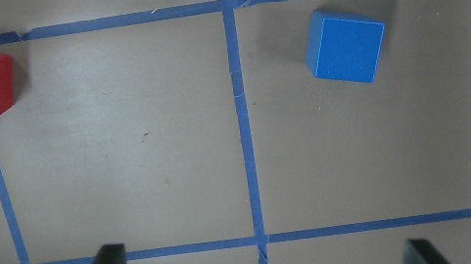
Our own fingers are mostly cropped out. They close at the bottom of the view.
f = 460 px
TCP delta to the blue block	right 7.9 cm / up 7.2 cm / forward 20.4 cm
